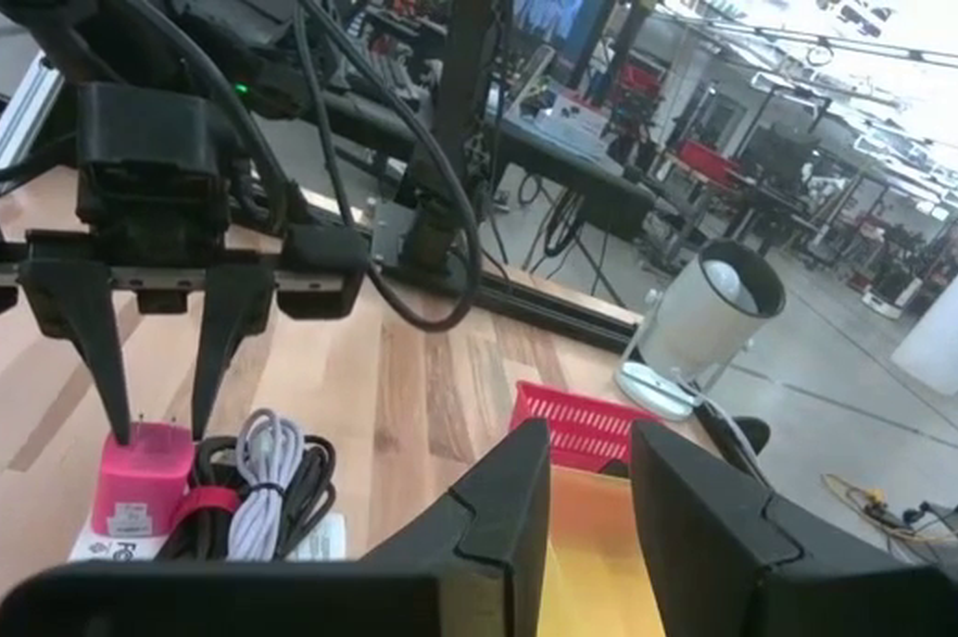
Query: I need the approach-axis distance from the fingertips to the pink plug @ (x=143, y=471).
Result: Looks like 12.1 centimeters.
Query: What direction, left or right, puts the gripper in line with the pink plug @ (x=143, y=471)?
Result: Left, no doubt.
